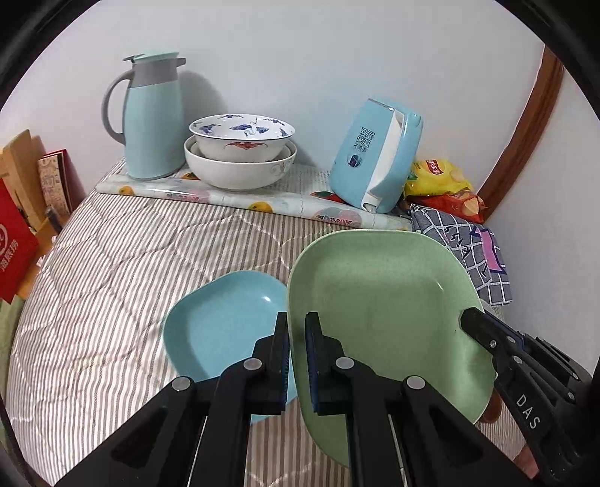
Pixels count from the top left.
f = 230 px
Of the pair the surface at <143, 344> and the striped cloth at <113, 281>, the one farther out is the striped cloth at <113, 281>.
The blue plate at <221, 322> appears at a camera distance of 23.1 cm.
From where the picture was taken, the surface at <281, 430> is about 18.2 cm away.
The estimated depth of the surface at <441, 381> from the camera is 12.8 cm.
The segment joining the striped cloth at <113, 281> and the blue plate at <221, 322> has a length of 16.5 cm.
The distance of the surface at <143, 344> from the surface at <354, 151> is about 41.4 cm.
From the camera's viewpoint, the closer of the surface at <354, 151> and the surface at <297, 437> is the surface at <297, 437>.
